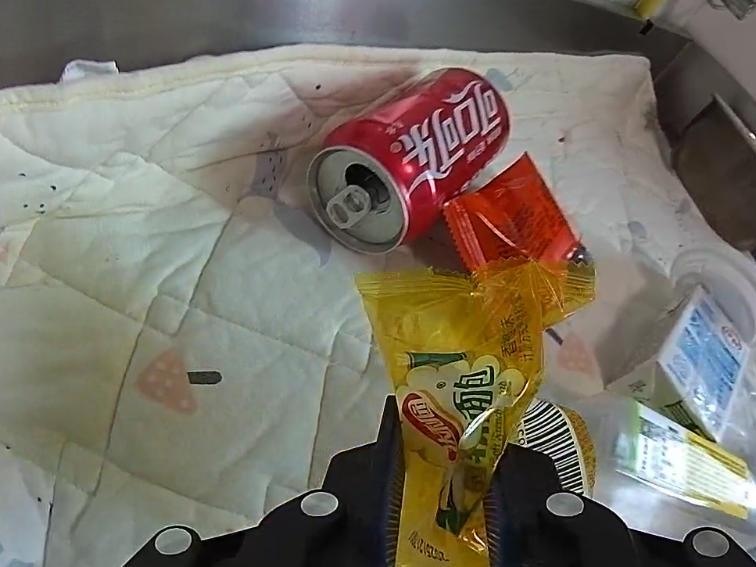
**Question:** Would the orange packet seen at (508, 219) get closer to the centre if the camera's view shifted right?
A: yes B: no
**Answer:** A: yes

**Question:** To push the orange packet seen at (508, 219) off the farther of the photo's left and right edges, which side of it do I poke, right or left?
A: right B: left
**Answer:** A: right

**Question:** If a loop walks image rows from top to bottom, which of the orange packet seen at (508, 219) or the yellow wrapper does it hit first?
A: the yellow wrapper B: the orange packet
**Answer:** B: the orange packet

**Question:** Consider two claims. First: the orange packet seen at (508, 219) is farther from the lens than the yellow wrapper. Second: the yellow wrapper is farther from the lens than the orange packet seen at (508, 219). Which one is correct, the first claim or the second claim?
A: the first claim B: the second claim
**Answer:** A: the first claim

